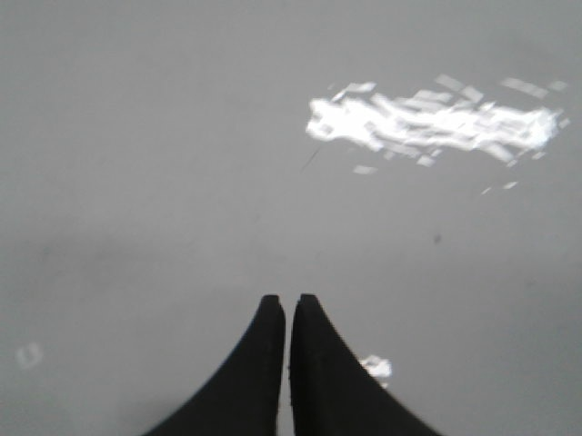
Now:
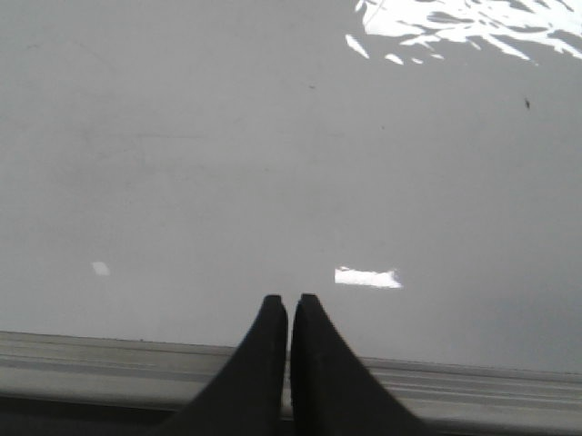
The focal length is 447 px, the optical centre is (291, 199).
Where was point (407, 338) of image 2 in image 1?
out of view
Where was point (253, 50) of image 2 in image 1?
[197, 177]
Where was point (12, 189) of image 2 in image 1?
out of view
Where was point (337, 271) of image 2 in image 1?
hidden
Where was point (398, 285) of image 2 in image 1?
hidden
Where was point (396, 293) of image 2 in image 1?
hidden
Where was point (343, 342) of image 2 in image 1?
on the gripper
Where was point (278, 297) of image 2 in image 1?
on the gripper
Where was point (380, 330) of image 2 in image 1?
out of view
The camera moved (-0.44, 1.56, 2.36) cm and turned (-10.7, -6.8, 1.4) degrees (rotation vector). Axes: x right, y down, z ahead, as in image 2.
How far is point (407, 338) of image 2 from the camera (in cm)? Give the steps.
Match in image 1: out of view, so can't triangulate
Estimated depth: about 20.4 cm
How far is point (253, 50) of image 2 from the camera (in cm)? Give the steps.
Match in image 1: (197, 177)
Lens distortion: small
With the camera's turn undone = (197, 177) rotated by (10.7, 6.8, -1.4) degrees = (248, 94)
Shift in y = 94 - 50 = 44 px
Pixels from centre = 94 - 199 = -105 px
Depth = (focal length * move down - pixels from centre * move ahead) / shift = (447 * 1.56 - (-105) * 2.36) / 44 = (697.32 - (-247.8)) / 44 = 945.12 / 44 = 21.5 cm
